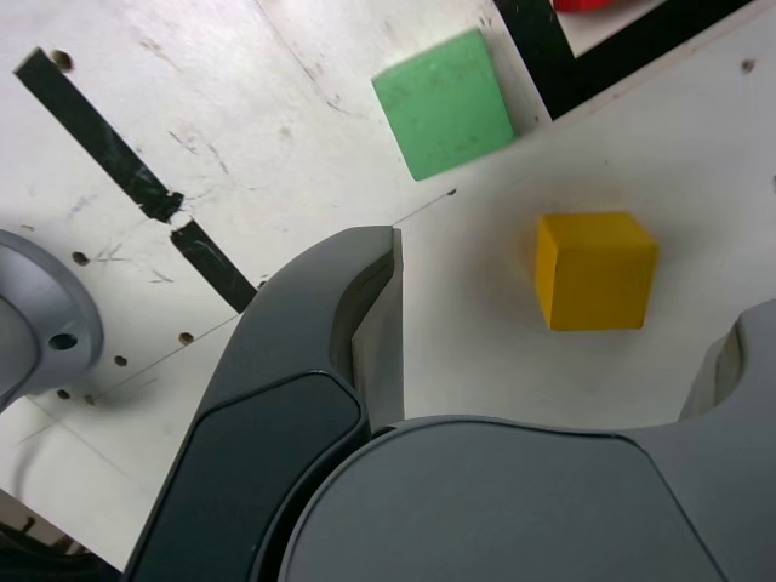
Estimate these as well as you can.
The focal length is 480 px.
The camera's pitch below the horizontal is 60 deg.
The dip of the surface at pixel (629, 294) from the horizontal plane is 0 deg.
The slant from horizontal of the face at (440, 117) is 2 deg.
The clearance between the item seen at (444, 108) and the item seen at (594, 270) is 0.046 metres.
